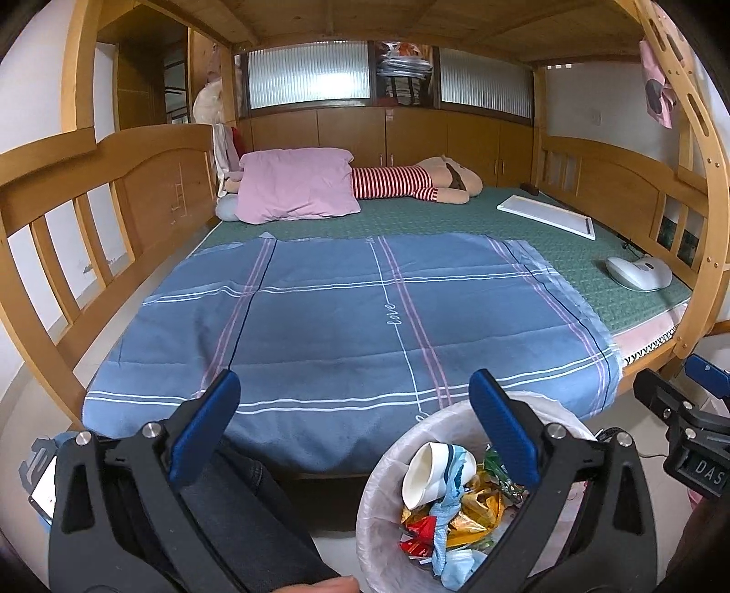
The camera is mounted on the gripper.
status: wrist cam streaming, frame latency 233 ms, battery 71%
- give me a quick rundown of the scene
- It's a bedroom seen through a wide-angle lens, with a wooden-framed bed taking up most of the view. Bedding and a few loose items are on the bed, and wooden cabinets line the back wall. Black and blue gripper parts show in the foreground near a lined bin of trash.
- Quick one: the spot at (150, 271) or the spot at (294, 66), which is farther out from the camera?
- the spot at (294, 66)
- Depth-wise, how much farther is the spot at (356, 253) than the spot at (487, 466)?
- 494 mm
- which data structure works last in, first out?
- A stack
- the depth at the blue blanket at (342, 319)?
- 511 mm
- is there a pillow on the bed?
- Yes, a pink pillow is near the far end of the bed.
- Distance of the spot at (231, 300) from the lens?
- 569 mm
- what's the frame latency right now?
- Frame latency is 233 ms.
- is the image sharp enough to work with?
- Yes, the room is bright and mostly in clear focus, with some wide-angle distortion.
